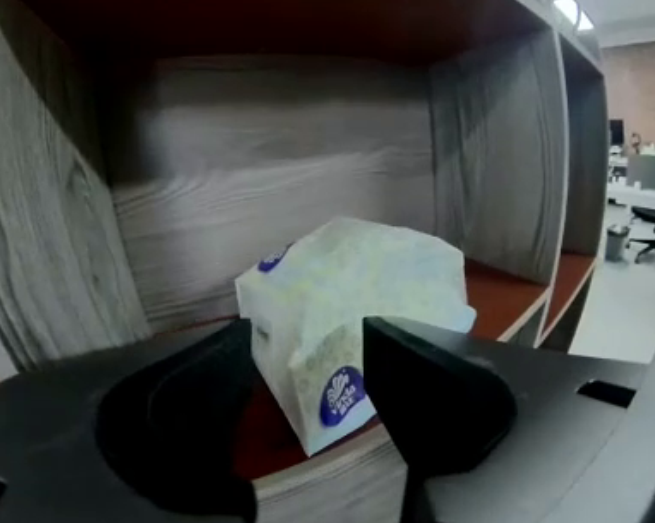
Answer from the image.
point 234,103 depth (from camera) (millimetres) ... 153
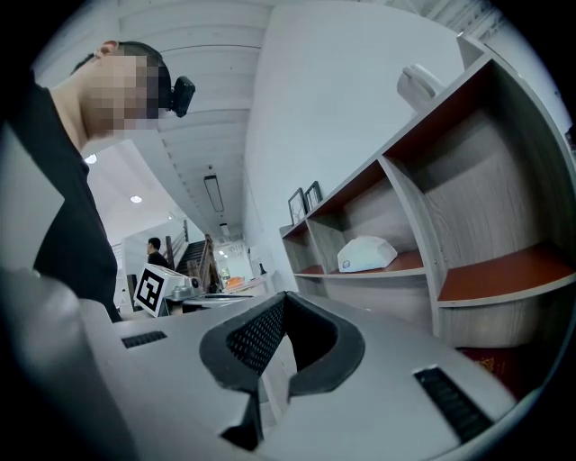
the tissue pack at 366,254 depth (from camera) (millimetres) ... 299
